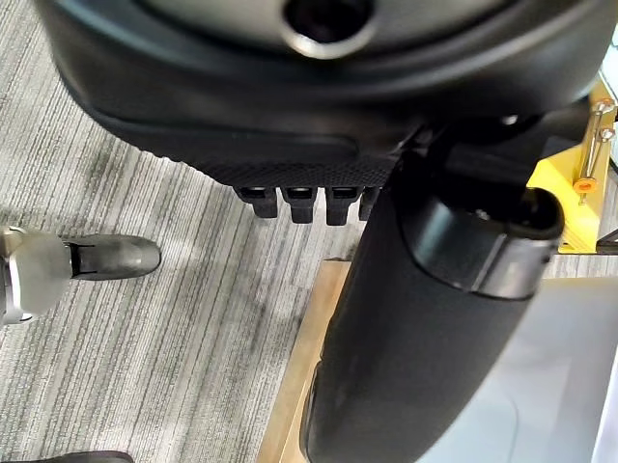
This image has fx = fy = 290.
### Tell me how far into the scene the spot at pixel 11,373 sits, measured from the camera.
42.0 cm

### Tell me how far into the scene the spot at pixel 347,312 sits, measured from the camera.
8.0 cm

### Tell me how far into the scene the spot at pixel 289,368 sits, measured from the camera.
59.1 cm

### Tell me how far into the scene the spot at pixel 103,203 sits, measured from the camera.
46.0 cm

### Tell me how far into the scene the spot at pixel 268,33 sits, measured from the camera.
4.2 cm

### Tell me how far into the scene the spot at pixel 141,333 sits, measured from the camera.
48.8 cm

